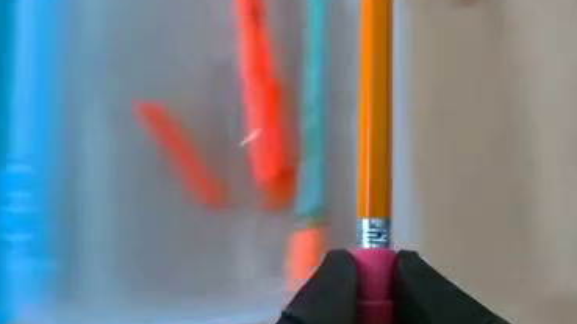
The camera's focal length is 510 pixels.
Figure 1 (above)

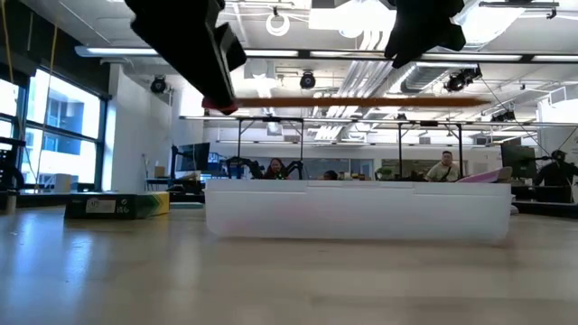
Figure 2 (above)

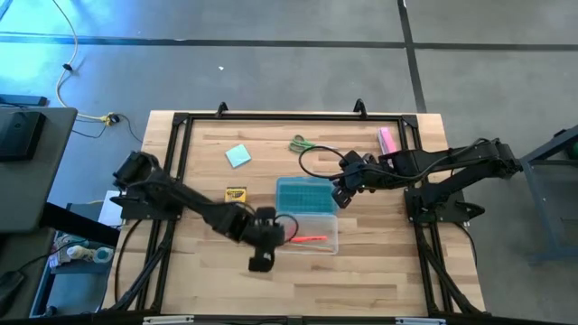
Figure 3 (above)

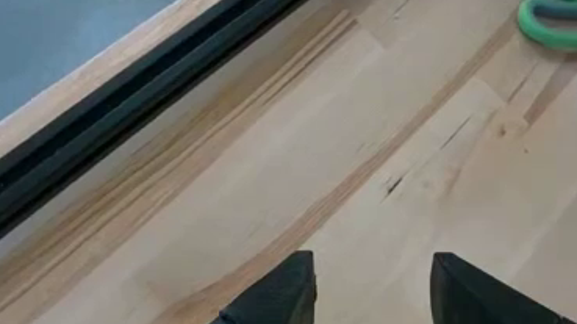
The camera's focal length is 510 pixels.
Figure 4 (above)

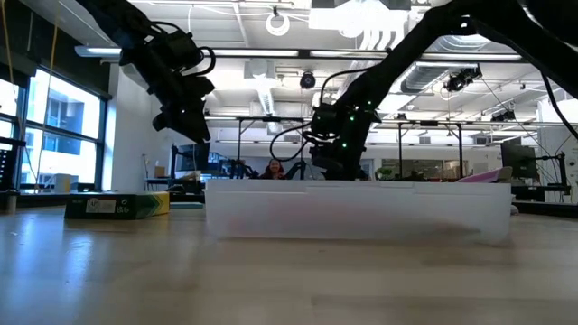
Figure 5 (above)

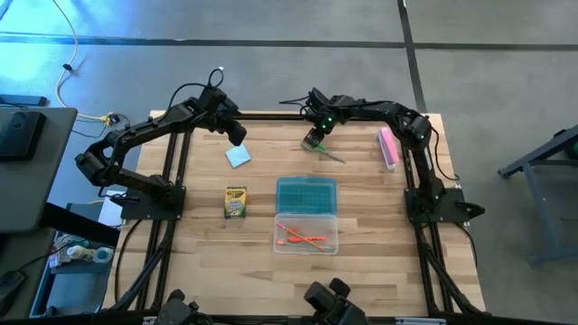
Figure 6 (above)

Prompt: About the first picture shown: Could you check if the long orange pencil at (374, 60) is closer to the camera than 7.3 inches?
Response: yes

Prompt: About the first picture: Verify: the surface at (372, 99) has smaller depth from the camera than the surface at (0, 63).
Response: yes

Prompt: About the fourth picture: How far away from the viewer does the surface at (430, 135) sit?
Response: I'd say 10.9 inches.

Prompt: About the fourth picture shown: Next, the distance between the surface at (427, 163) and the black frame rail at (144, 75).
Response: That's roughly 6.0 inches.

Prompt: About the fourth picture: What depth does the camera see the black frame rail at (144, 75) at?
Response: 10.0 inches or so.

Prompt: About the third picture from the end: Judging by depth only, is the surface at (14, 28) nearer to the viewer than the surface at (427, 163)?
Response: no

